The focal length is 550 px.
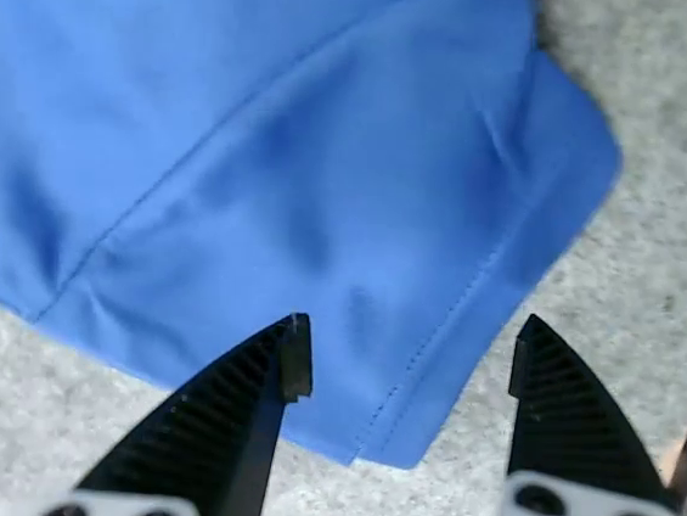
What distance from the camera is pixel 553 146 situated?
0.161 meters

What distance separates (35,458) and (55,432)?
1.6 centimetres

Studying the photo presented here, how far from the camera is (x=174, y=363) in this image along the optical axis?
192mm

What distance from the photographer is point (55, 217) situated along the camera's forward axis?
0.181 meters

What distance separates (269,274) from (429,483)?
0.331 feet

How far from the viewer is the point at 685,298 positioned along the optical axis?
0.178m

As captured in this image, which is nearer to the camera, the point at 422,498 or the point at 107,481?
the point at 107,481

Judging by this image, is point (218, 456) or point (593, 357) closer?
point (218, 456)

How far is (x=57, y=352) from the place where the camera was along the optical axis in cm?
20.1

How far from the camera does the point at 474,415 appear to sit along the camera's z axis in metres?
0.197

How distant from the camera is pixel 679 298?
0.583 ft

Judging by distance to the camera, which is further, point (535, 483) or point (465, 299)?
point (465, 299)

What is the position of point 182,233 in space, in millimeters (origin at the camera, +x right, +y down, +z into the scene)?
(-52, -8, 178)

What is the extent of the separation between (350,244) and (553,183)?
6.3 cm

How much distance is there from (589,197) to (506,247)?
0.091 feet

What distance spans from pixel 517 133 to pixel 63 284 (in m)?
0.155

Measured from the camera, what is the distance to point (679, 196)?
0.542 ft

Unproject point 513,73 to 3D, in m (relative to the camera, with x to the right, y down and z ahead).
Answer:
(0.047, -0.051, 0.154)

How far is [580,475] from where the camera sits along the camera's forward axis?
8.1 cm

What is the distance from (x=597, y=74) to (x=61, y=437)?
225 mm

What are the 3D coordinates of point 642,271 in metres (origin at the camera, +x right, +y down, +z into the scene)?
(0.093, 0.004, 0.175)
